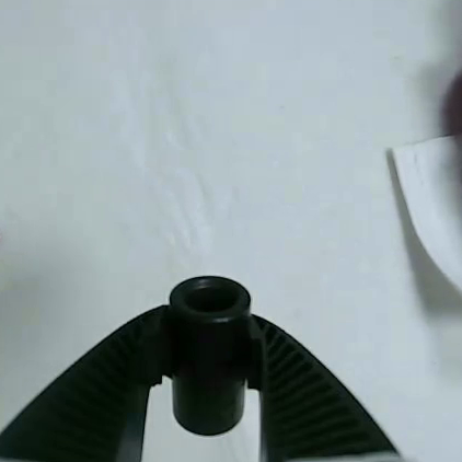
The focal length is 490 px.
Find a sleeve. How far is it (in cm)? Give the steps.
Pixel: (209, 370)
Edges: (214, 276), (217, 433)
Apparent size = √((217 - 214)² + (433 - 276)²) = 157 px
Real size ≈ 4.4 cm
Distance = focal length · real size / apparent size = 490 · 4.4 / 157 = 13.7 cm
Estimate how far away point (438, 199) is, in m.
0.246
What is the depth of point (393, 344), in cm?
24.1
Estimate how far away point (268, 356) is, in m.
0.114
